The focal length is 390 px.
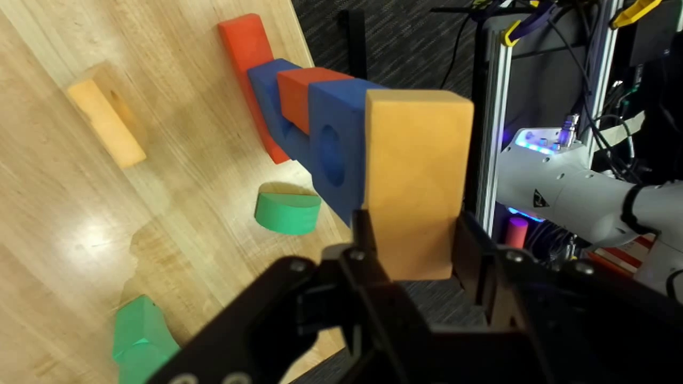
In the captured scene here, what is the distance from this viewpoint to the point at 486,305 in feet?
0.442

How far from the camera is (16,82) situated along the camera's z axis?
350 mm

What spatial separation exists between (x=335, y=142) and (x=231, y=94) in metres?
0.228

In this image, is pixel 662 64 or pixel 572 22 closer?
pixel 572 22

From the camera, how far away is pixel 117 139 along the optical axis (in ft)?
1.082

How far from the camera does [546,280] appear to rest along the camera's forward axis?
0.360 ft

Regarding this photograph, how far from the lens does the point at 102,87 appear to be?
324mm

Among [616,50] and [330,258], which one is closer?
[330,258]

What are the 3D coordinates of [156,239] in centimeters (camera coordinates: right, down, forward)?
(-21.6, 5.6, 45.7)

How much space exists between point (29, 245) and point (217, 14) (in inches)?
12.14

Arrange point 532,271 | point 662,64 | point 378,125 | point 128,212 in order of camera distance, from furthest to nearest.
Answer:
point 662,64 > point 128,212 > point 378,125 > point 532,271

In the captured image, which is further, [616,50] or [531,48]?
[616,50]

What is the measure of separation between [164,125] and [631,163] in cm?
95.3

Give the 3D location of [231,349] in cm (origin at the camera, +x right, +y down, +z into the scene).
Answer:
(-2.4, 3.4, 8.5)

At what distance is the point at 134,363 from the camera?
15.62 inches

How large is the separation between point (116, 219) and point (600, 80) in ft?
2.797

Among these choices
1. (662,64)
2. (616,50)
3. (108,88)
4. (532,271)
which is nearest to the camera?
(532,271)

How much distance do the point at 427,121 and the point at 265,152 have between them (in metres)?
0.333

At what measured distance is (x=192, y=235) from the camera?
0.472 meters

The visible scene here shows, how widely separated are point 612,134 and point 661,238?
0.356 metres

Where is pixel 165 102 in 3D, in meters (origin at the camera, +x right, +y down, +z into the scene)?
(-0.181, -0.093, 0.403)

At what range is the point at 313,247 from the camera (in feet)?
1.811

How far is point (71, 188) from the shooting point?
402 millimetres
